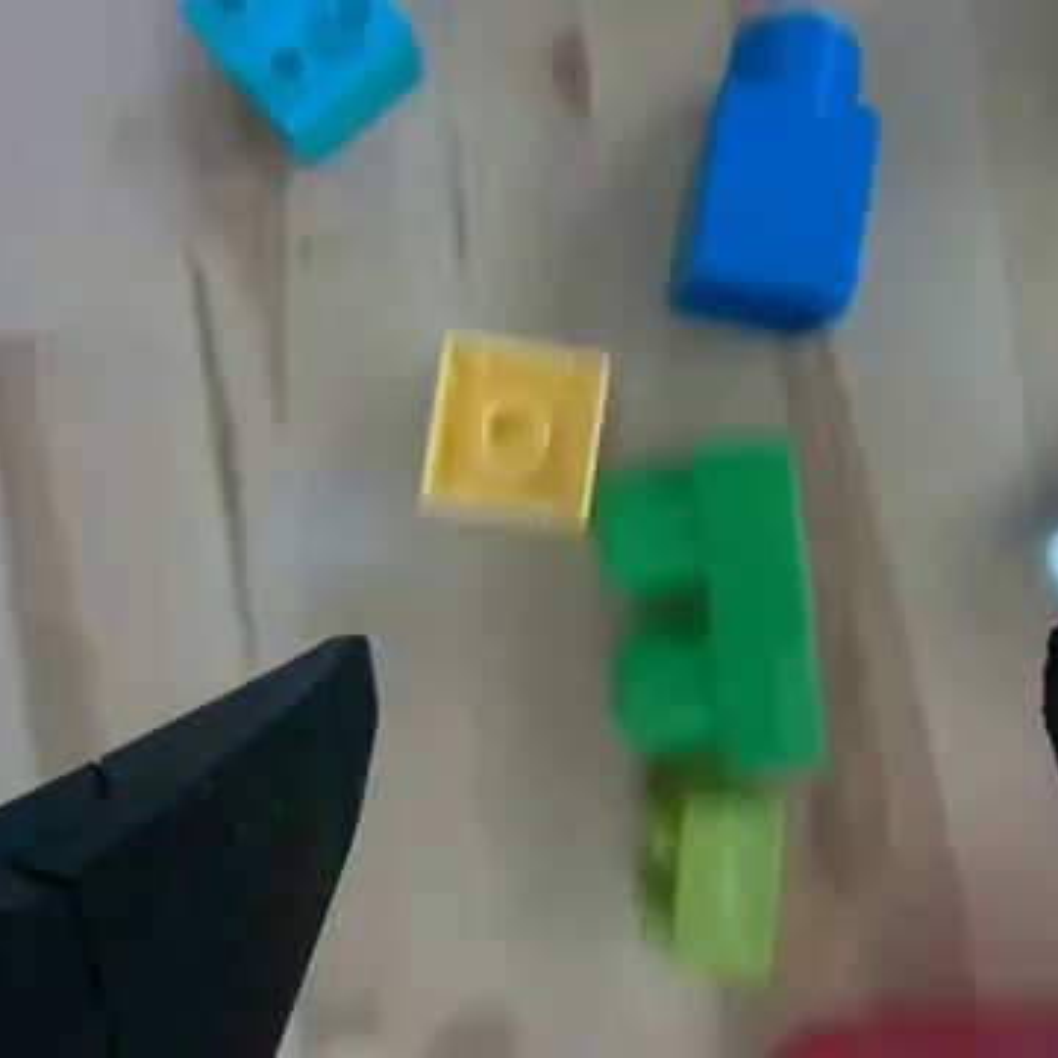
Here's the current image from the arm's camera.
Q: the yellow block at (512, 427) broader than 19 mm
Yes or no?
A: Yes.
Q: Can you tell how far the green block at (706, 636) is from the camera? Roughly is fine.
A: Roughly 183 mm.
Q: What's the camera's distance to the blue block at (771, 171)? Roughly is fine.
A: Roughly 178 mm.
